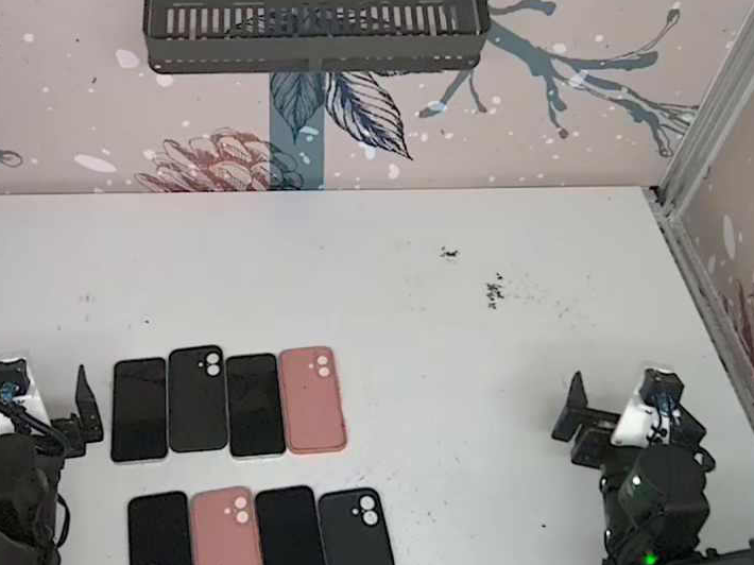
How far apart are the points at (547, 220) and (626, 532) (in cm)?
62.2
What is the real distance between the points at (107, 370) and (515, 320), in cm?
57.6
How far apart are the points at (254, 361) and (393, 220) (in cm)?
36.2
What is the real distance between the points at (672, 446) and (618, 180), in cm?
67.9
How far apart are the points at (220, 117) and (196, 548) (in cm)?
63.5
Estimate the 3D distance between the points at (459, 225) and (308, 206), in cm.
24.3
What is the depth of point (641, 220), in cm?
124.2
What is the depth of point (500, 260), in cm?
117.2
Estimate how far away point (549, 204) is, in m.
1.253
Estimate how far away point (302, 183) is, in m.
1.281
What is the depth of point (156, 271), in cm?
116.1
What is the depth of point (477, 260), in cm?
117.4
